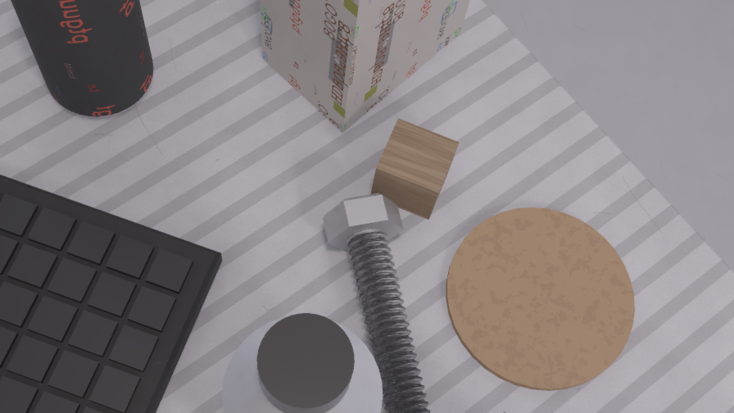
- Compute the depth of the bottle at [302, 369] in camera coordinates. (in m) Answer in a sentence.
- I'd say 0.300 m.
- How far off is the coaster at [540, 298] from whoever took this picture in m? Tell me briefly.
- 0.462 m.
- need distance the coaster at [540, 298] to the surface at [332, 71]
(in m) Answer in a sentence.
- I get 0.144 m.
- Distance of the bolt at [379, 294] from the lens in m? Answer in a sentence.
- The bolt at [379, 294] sits about 0.435 m away.
